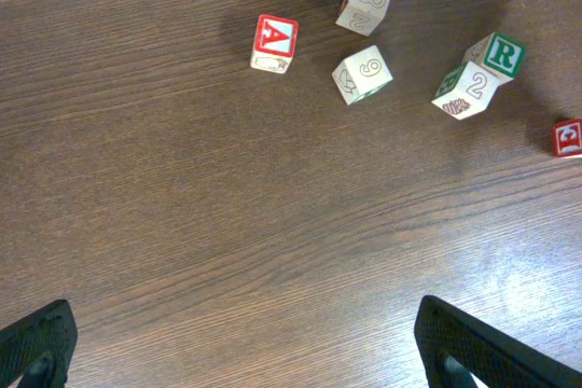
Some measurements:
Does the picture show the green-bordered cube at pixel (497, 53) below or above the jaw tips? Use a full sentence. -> In the picture, the green-bordered cube at pixel (497, 53) is above the jaw tips.
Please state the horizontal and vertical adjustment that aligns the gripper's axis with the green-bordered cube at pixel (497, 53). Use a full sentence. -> Aligning the claw with the green-bordered cube at pixel (497, 53) in the end effector's frame takes 200 millimetres to the right and 52 millimetres up.
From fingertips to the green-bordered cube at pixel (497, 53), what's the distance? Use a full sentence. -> From the fingertips, the distance to the green-bordered cube at pixel (497, 53) comes to 307 millimetres.
